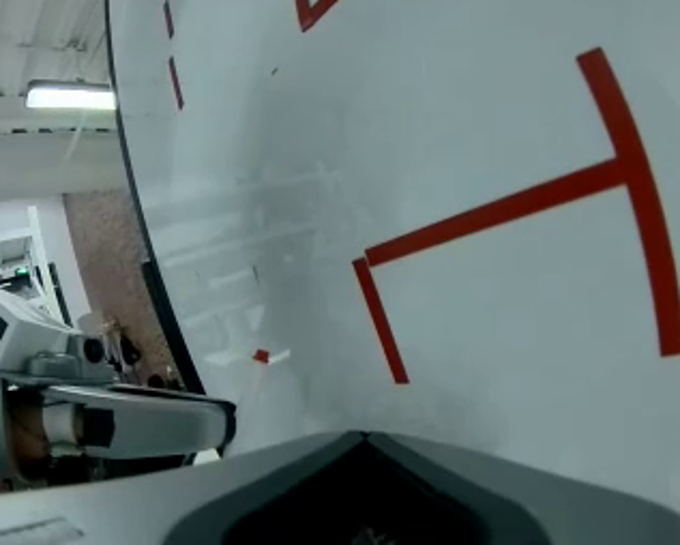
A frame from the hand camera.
Q: For my depth test, please say which of pixel (x=627, y=443) and pixel (x=301, y=211) is the farther object.
[a] pixel (x=301, y=211) [b] pixel (x=627, y=443)
A: a
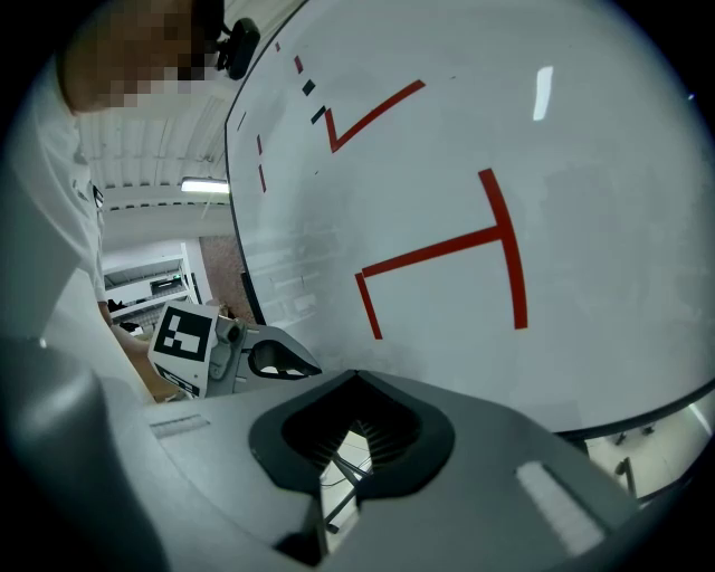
Q: For my depth test, please say which of pixel (x=438, y=182) and pixel (x=223, y=380) is the farther object.
[a] pixel (x=223, y=380) [b] pixel (x=438, y=182)
A: a
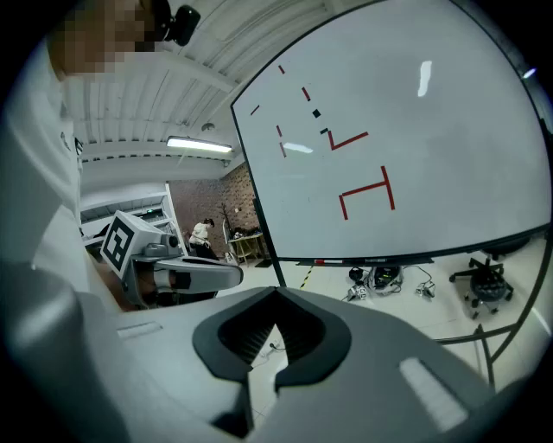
Q: For my depth test, please say which of pixel (x=199, y=193) and pixel (x=334, y=266) is the farther object.
[a] pixel (x=199, y=193) [b] pixel (x=334, y=266)
A: a
